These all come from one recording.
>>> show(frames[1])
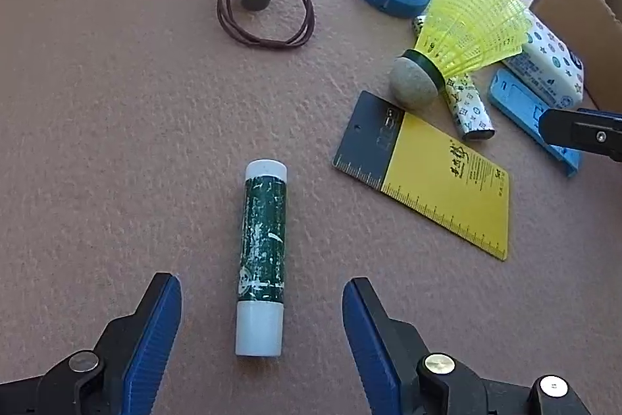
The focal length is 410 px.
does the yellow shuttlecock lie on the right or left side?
right
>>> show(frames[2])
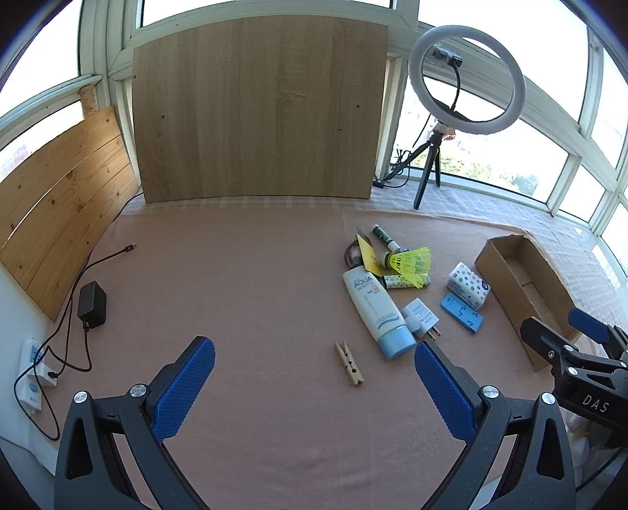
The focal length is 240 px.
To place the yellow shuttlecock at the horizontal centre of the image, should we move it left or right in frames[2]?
left
